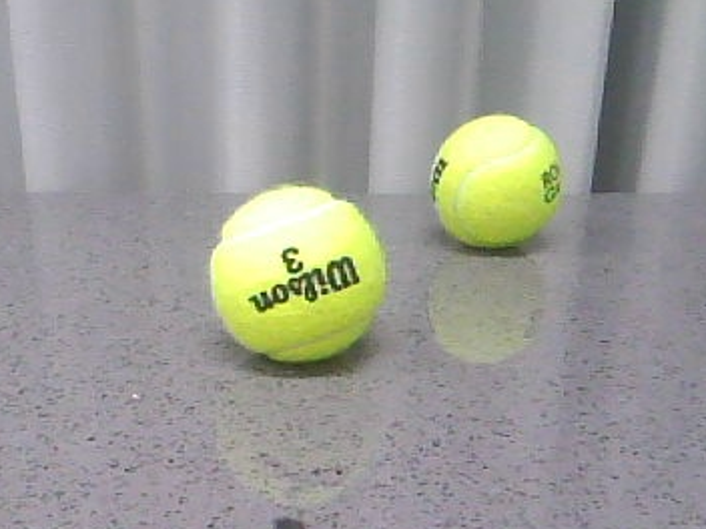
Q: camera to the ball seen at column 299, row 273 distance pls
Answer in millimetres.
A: 357 millimetres
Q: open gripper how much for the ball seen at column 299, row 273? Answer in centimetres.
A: 6.7 centimetres
